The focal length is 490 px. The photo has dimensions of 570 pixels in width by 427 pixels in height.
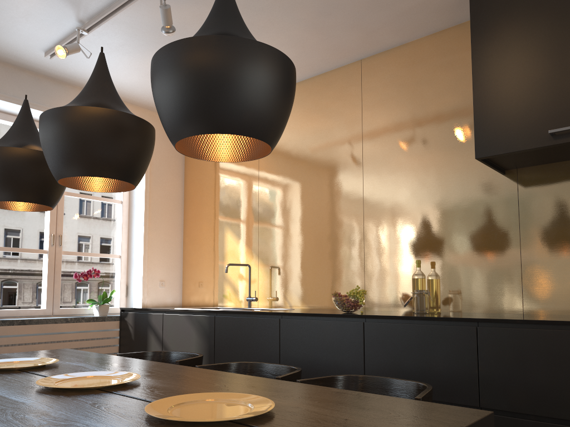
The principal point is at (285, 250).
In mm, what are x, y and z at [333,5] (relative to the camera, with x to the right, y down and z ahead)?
(302, -1519, 3054)

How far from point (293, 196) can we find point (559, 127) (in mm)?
2123

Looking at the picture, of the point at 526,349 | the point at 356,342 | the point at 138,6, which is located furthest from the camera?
the point at 138,6

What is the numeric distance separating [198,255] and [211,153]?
11.1ft

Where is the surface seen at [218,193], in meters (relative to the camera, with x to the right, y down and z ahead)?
(-0.64, -0.54, 4.72)

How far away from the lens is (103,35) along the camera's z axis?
340 centimetres

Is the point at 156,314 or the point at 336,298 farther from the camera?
the point at 156,314

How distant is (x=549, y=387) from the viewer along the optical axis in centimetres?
214

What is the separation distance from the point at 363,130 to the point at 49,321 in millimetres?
2894

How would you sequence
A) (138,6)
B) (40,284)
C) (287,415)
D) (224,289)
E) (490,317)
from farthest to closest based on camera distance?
(40,284) > (224,289) > (138,6) > (490,317) > (287,415)

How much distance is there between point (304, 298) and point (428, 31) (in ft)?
6.99

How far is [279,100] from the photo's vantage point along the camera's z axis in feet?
4.27

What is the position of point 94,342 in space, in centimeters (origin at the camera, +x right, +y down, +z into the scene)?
(-163, 79, 423)

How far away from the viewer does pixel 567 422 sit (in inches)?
83.0

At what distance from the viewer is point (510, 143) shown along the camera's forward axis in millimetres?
2541

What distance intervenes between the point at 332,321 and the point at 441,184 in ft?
3.92

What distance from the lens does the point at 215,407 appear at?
140cm

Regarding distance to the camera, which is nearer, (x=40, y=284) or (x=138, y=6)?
(x=138, y=6)

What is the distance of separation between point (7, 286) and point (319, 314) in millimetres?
49526

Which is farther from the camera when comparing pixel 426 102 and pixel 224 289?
pixel 224 289

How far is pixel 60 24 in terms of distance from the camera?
327 centimetres

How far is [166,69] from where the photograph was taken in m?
1.25

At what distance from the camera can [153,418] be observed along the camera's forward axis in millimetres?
1286
